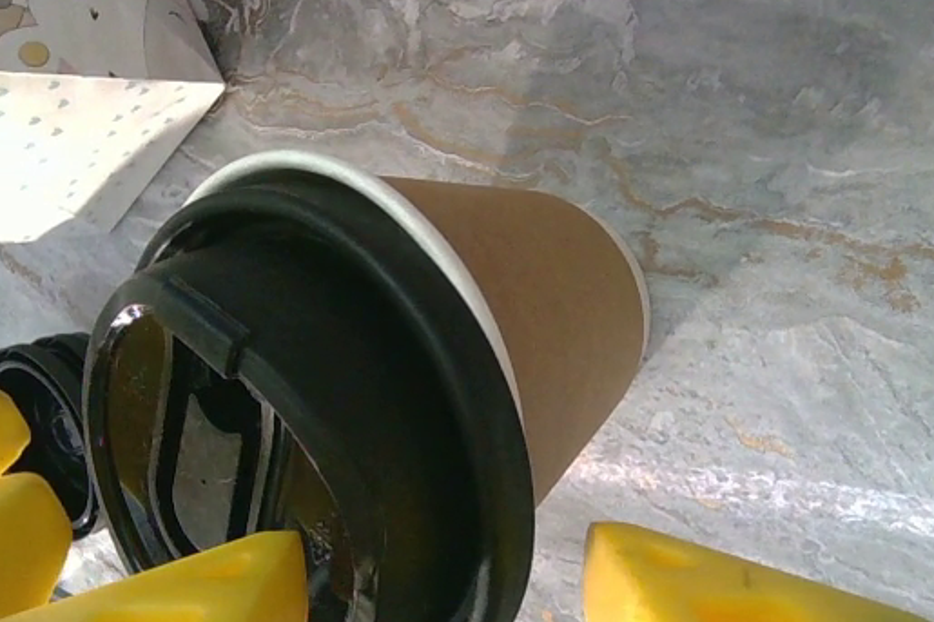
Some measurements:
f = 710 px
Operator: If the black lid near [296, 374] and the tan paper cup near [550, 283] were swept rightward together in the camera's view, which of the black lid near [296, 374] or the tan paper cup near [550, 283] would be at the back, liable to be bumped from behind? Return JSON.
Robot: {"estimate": "the black lid"}
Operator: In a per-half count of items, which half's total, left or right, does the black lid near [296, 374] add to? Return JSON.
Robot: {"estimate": "left"}
